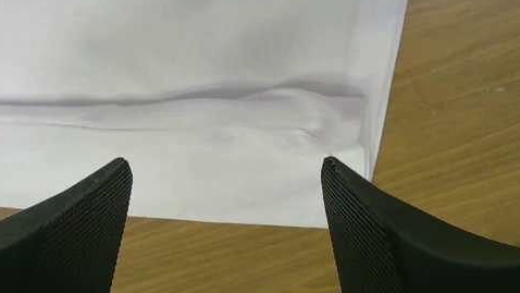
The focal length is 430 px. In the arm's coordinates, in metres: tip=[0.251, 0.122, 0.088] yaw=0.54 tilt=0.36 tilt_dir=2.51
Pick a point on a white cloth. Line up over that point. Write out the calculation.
White cloth: at (186, 12)
Spot straight below the gripper: (249, 74)
Error right in the image: about -0.029 m
Error up in the image: about 0.031 m
Image right, in the arm's axes = (cos(yaw), sin(yaw)) = (cos(0.54), sin(0.54)) = (0.858, 0.514)
Image up, in the arm's axes = (-sin(yaw), cos(yaw)) = (-0.514, 0.858)
Move = error right * image right + error up * image up = -0.029 * (0.858, 0.514) + 0.031 * (-0.514, 0.858) = (-0.041, 0.012) m
Target = tip + move = (0.251, 0.122) + (-0.041, 0.012) = (0.210, 0.134) m
Length of the move = sqrt((-0.041)^2 + 0.012^2) = 0.043 m
Lined up to begin with (within 0.02 m)? 0.043 >= 0.02, so no
